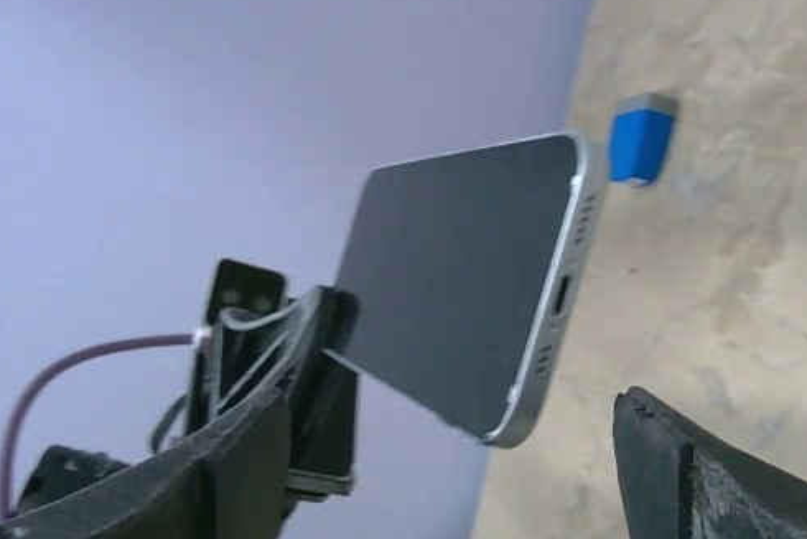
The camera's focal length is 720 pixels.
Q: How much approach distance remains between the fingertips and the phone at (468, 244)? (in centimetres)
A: Roughly 4.7 centimetres.
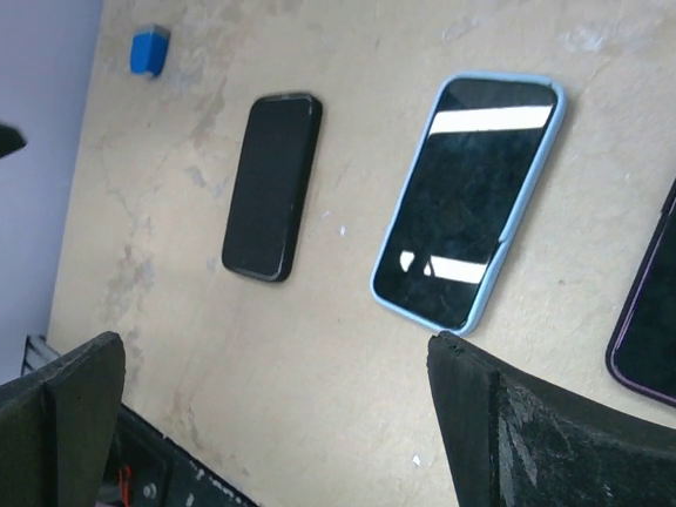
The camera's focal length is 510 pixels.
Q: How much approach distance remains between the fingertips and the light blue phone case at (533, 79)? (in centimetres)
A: Roughly 18.3 centimetres.
